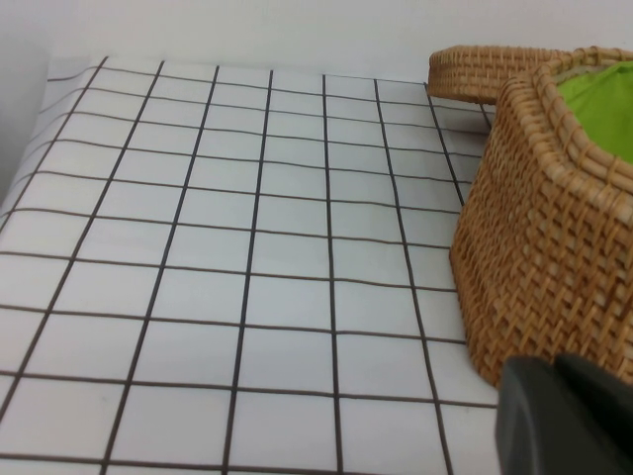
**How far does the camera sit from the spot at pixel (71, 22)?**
About 56.0 centimeters.

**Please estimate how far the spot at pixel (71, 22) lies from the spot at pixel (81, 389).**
It comes to 39.7 centimeters.

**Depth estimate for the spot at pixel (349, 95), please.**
Its depth is about 59.7 centimeters.

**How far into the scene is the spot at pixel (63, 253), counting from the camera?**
I'd estimate 36.8 centimeters.

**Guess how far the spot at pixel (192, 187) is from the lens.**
Maybe 44.1 centimeters.

